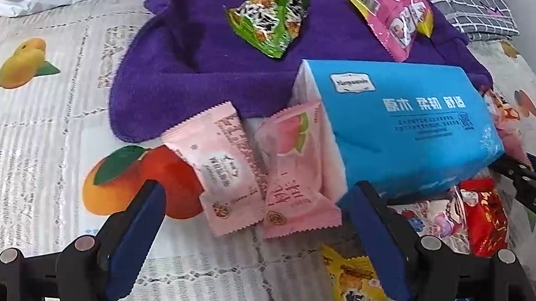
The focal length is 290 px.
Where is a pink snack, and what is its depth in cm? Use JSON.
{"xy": [211, 141], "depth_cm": 17.1}
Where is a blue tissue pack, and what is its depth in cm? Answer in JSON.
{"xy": [405, 128], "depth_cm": 14.9}
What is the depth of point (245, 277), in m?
0.144
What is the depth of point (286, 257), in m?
0.154
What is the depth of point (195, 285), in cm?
13.7
